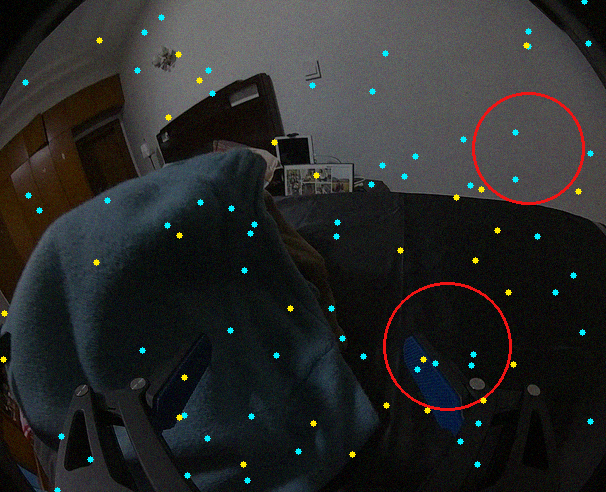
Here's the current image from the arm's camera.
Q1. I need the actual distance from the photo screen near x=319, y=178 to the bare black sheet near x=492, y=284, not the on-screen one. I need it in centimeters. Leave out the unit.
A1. 75.7

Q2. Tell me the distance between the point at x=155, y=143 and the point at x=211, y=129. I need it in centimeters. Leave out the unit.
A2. 136.1

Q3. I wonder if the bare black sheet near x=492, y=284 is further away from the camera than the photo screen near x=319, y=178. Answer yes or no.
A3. no

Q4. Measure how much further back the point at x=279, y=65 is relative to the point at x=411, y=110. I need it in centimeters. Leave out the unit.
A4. 14.4

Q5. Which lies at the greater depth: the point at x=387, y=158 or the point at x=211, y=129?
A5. point at x=211, y=129

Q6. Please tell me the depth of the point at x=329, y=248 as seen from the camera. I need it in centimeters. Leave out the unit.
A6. 38.8

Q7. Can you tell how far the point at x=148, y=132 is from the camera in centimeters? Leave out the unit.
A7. 207.4

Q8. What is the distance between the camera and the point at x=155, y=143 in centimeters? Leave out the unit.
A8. 209.8

